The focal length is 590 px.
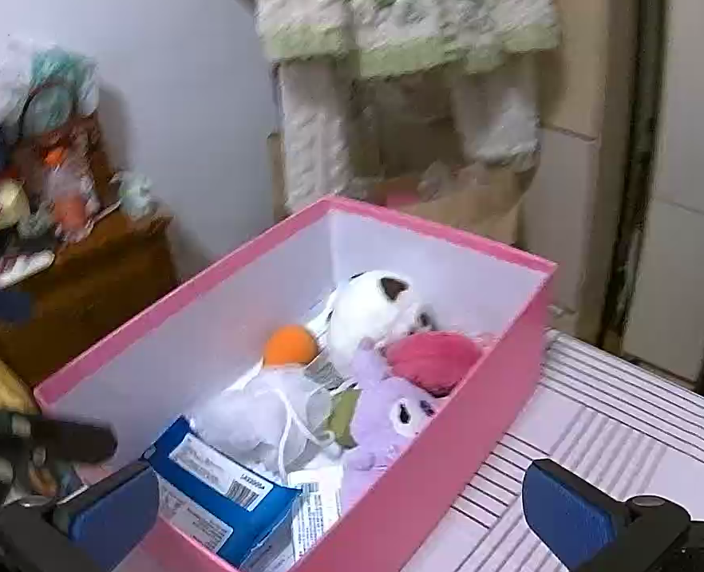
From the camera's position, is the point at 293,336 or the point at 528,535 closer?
the point at 528,535

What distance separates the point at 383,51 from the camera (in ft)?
3.002

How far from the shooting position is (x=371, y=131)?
1565 mm

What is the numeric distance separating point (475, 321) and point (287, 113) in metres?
0.672

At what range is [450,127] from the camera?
1.418m

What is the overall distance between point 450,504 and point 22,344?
93.5 centimetres

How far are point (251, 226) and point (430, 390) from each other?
137.7 centimetres

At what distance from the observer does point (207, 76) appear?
1.429 metres

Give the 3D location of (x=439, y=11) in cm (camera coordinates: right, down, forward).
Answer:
(14.9, -46.8, 92.4)

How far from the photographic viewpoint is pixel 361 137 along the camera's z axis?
1541 millimetres

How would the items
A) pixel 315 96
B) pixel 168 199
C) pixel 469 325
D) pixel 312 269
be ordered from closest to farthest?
pixel 469 325 < pixel 312 269 < pixel 315 96 < pixel 168 199

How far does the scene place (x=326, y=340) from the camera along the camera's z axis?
0.505 m

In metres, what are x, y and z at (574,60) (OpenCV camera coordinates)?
(0.459, -0.475, 1.108)

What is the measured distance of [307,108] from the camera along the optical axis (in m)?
0.979

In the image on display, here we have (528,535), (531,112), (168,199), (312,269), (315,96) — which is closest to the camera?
(528,535)

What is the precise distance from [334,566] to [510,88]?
44.40 inches

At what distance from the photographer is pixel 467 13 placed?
38.28 inches

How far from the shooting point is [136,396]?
38.7 cm

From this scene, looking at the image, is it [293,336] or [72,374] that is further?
[293,336]

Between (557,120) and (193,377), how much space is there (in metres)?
1.066

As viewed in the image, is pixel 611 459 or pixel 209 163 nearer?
pixel 611 459

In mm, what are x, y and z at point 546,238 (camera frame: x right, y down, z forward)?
(470, -120, 1381)

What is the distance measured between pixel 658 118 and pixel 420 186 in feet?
1.712
